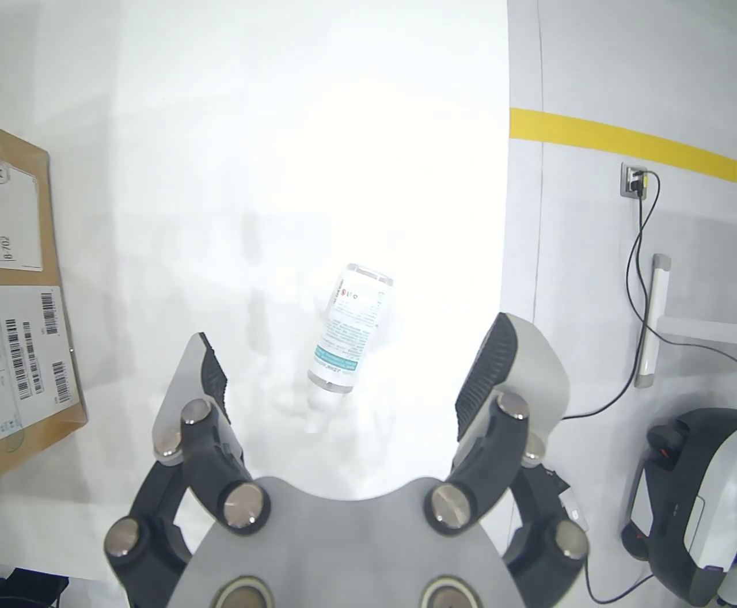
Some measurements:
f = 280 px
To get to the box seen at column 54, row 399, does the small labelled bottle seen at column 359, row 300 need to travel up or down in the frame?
down

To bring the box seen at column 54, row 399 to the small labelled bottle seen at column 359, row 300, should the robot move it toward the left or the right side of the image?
right

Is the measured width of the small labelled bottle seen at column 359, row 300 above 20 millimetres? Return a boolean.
true

